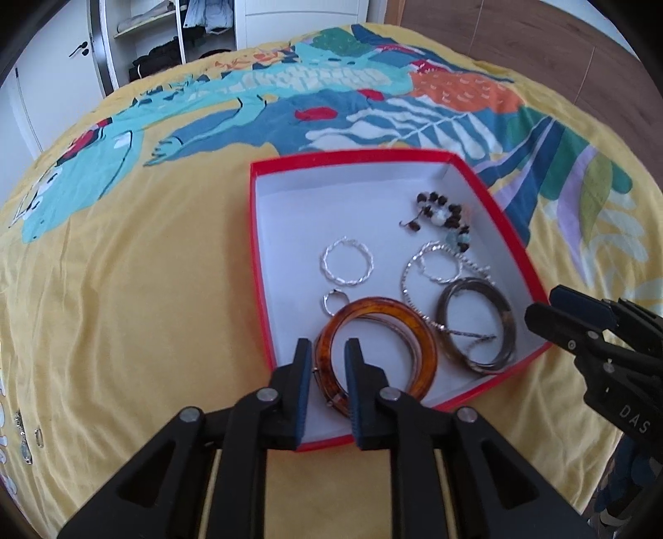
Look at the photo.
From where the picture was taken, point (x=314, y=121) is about 29.8cm away.
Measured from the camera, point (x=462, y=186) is 21.7cm away.
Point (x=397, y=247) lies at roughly 19.9cm from the camera.
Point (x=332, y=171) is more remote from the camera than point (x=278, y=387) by 12.7cm.
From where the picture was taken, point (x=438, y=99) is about 36.7cm away.
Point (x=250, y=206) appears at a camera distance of 16.6cm.
